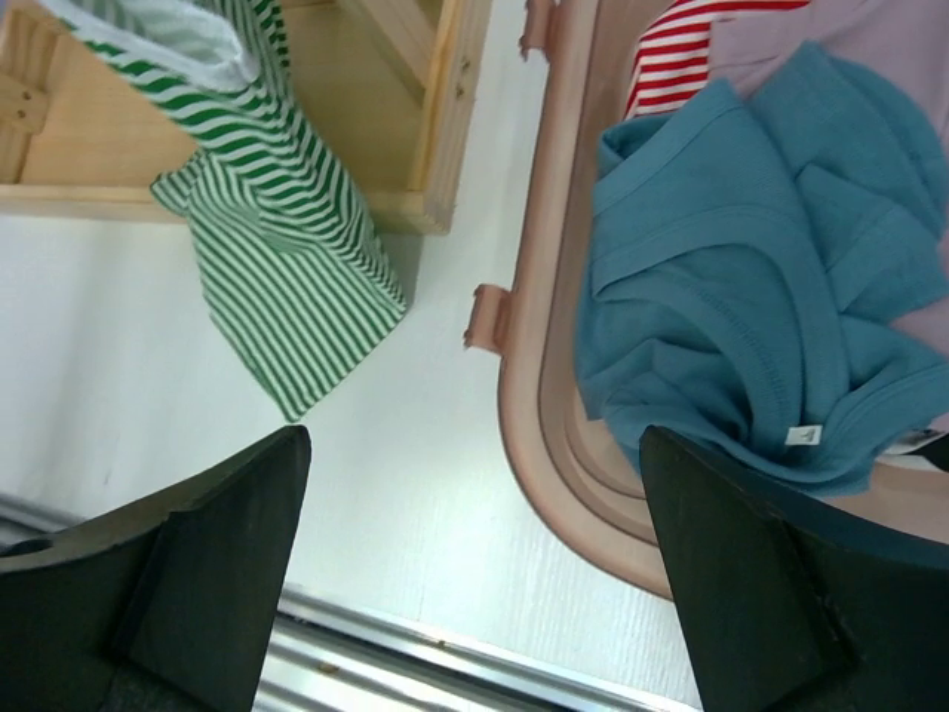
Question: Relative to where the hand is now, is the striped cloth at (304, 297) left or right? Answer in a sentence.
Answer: To bring the tool in line with the striped cloth at (304, 297), nudge it left.

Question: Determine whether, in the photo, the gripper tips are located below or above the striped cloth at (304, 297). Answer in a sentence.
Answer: The gripper tips appear below the striped cloth at (304, 297) in the photo.

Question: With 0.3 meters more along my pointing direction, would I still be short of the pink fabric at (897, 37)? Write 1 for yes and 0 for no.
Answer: 0

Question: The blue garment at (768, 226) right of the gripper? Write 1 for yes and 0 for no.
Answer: 1

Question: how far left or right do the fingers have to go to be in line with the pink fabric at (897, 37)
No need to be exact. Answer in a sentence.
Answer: In the left-right direction, the pink fabric at (897, 37) is displaced from the claw by 0.21 meters to the right.

